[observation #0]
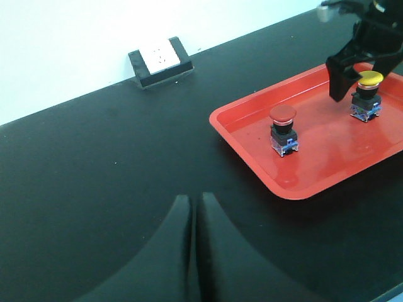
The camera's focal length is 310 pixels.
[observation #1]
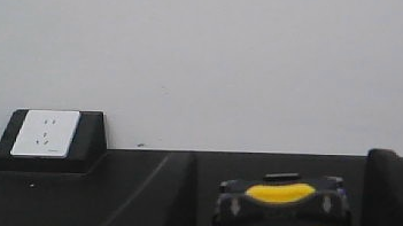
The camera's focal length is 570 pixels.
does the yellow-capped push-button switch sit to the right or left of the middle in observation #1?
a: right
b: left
a
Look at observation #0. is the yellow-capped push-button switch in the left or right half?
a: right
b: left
a
